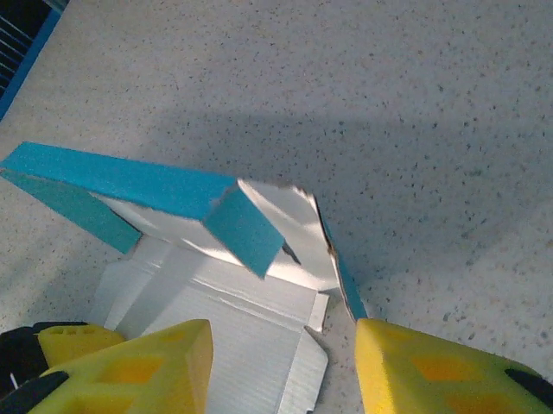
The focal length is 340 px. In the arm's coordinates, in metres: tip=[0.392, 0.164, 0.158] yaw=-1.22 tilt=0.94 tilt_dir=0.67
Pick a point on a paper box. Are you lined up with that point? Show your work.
Paper box: at (265, 254)
Spot straight below the gripper: (372, 348)
Gap right in the image: about -0.026 m
Gap up in the image: about 0.038 m
Image right, in the arm's axes = (cos(yaw), sin(yaw)) = (cos(-1.22), sin(-1.22)) = (0.344, -0.939)
Image up, in the arm's axes = (-sin(yaw), cos(yaw)) = (0.939, 0.344)
Move = gap right * image right + gap up * image up = -0.026 * (0.344, -0.939) + 0.038 * (0.939, 0.344) = (0.027, 0.037) m
New position = tip + move = (0.392, 0.164) + (0.027, 0.037) = (0.419, 0.201) m
Length of the move = sqrt(0.027^2 + 0.037^2) = 0.046 m
Lined up (within 0.02 m)? 0.046 >= 0.02, so no
